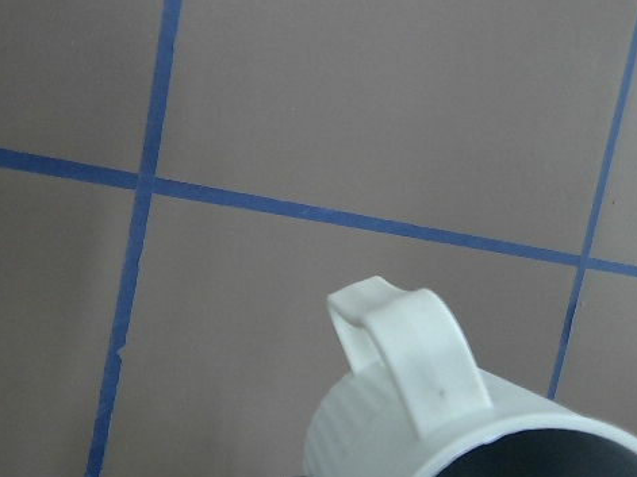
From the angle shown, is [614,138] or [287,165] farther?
[614,138]

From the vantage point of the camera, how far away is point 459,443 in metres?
0.139

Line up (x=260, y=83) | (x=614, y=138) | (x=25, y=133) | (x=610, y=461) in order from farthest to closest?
(x=614, y=138) > (x=260, y=83) > (x=25, y=133) > (x=610, y=461)

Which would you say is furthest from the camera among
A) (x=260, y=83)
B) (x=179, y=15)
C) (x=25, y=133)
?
(x=260, y=83)

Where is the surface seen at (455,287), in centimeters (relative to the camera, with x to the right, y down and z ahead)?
(10.8, 3.8, 49.9)

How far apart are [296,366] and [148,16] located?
246 millimetres

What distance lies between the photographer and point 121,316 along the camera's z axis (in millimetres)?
375

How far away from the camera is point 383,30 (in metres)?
0.431

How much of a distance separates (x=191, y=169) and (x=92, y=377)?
0.139 m

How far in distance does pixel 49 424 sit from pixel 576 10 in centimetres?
49.2

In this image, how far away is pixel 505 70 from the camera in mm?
489

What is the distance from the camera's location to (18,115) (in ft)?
1.090

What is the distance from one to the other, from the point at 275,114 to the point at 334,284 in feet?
0.412

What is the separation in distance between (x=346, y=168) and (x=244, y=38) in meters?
0.110

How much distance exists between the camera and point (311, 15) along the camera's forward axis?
1.328 feet

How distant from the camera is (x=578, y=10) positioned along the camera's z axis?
515mm

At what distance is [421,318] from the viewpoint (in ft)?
0.488

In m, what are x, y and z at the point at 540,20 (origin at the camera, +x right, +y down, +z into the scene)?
(0.172, -0.169, 0.498)

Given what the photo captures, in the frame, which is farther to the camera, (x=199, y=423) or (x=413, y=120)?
(x=413, y=120)

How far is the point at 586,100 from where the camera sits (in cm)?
53.5

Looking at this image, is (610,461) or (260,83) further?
(260,83)

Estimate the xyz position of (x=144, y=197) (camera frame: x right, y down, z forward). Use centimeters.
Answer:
(-10.4, -2.4, 37.1)

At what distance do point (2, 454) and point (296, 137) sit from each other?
261 millimetres
